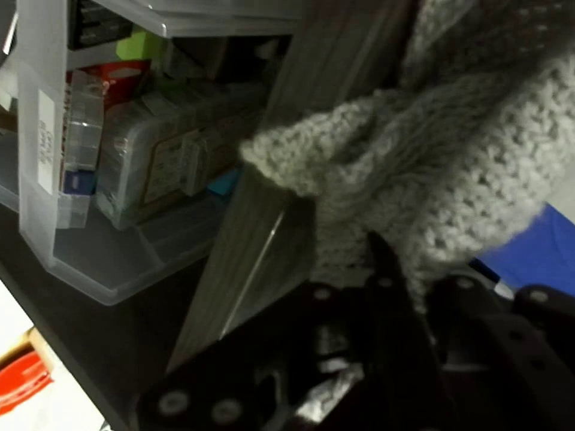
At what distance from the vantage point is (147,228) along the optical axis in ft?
1.630

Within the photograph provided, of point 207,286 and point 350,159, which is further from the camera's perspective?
point 207,286

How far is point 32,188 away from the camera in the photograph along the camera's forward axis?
392 millimetres

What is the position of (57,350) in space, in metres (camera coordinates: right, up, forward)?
(-0.203, -0.120, 0.406)

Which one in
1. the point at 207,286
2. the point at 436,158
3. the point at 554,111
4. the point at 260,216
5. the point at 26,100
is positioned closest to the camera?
the point at 554,111

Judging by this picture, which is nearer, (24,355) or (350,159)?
(350,159)

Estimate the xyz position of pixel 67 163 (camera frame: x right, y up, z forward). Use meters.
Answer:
(-0.166, 0.040, 0.349)

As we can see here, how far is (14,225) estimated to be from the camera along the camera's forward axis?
454 millimetres

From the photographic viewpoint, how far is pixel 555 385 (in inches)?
3.00

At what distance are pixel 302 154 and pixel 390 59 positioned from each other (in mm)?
42

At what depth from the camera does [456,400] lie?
0.271 ft

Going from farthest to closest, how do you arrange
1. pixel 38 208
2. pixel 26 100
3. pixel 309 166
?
pixel 38 208 → pixel 26 100 → pixel 309 166

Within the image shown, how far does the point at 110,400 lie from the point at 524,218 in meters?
0.366

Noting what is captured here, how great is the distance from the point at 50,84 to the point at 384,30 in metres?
0.269

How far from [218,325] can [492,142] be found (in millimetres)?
171

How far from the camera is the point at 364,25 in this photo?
12.5 centimetres

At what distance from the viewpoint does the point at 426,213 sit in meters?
0.125

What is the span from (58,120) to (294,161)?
0.244m

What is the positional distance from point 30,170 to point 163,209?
0.502 ft

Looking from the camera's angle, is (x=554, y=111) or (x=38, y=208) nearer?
(x=554, y=111)

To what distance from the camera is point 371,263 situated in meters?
0.146

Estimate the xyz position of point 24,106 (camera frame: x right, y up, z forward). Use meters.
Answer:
(-0.196, 0.082, 0.346)

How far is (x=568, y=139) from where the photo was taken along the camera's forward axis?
0.348 feet
